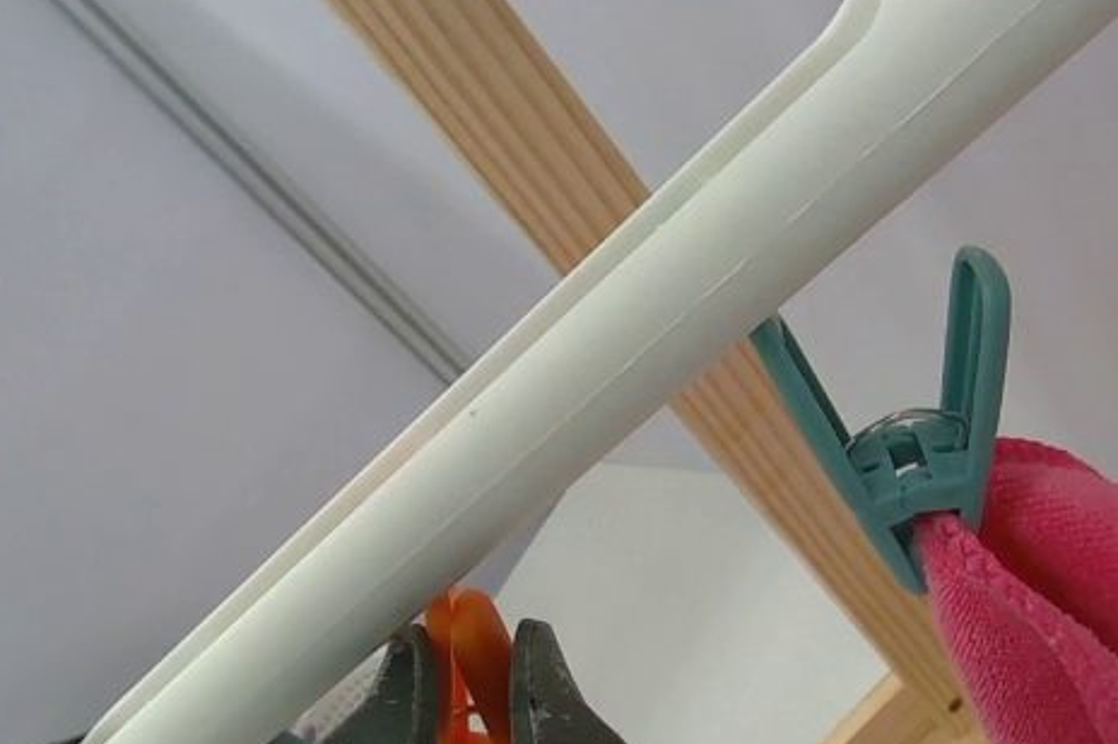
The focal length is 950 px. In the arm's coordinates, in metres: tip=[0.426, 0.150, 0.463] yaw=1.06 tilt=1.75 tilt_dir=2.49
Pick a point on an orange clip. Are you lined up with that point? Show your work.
Orange clip: at (475, 713)
Going straight down, the gripper lands at: (484, 643)
Error right in the image ~ -0.001 m
Error up in the image ~ -0.014 m
Image right, in the arm's axes = (cos(yaw), sin(yaw)) = (cos(1.06), sin(1.06)) = (0.489, 0.872)
Image up, in the arm's axes = (-sin(yaw), cos(yaw)) = (-0.872, 0.489)
Move = error right * image right + error up * image up = -0.001 * (0.489, 0.872) + (-0.014) * (-0.872, 0.489) = (0.012, -0.008) m
Target = tip + move = (0.426, 0.150) + (0.012, -0.008) = (0.438, 0.142) m
Distance to move = sqrt(0.012**2 + (-0.008)**2) = 0.014 m
Lined up (within 0.02 m)? 0.014 < 0.02, so yes
